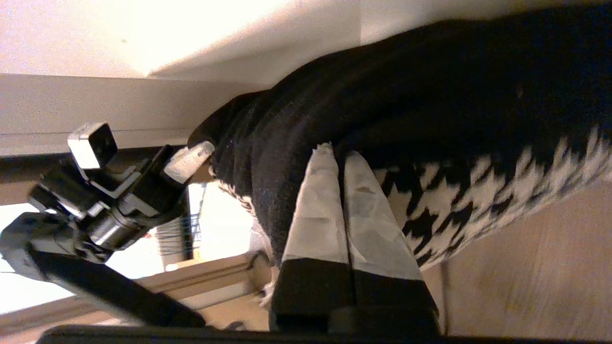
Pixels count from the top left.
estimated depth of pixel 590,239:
43 centimeters
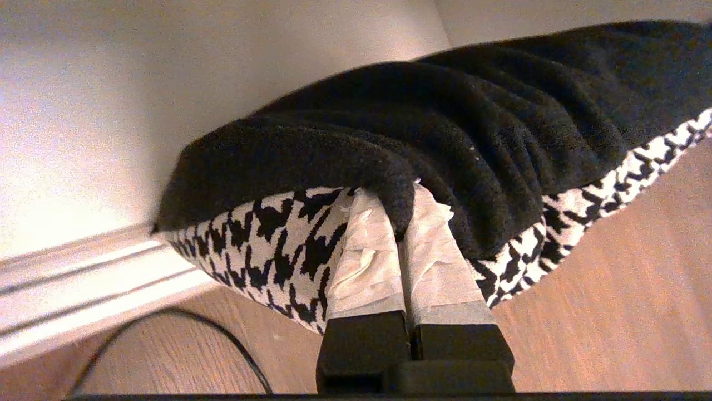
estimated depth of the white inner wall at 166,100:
49 centimeters
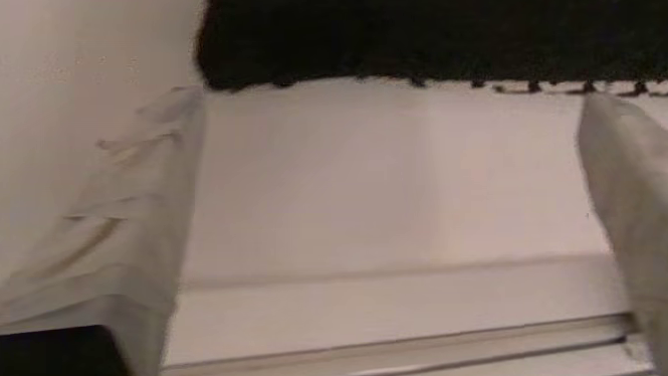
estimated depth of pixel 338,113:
23 centimeters
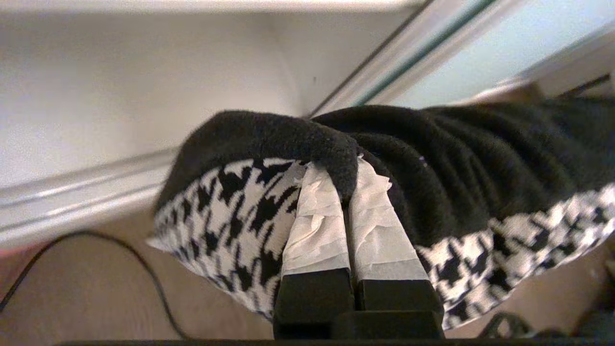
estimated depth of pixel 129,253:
70 centimeters
